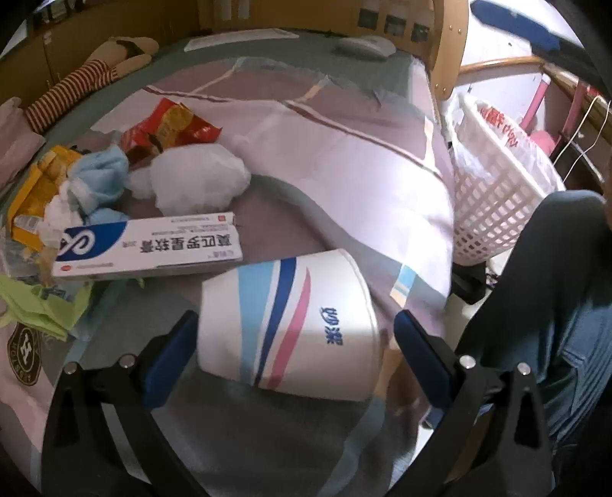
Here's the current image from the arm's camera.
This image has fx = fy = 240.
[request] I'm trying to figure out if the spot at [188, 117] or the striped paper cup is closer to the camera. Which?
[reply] the striped paper cup
